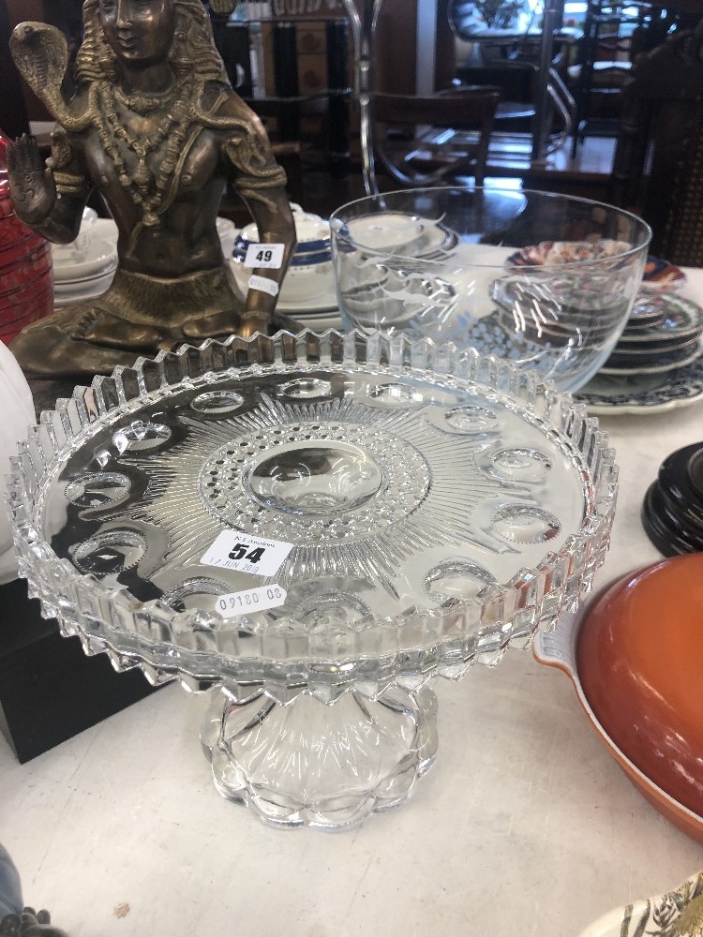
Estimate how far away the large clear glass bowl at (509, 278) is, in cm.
58.2
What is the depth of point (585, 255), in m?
0.702
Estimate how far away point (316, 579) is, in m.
0.365
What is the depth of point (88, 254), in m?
0.790
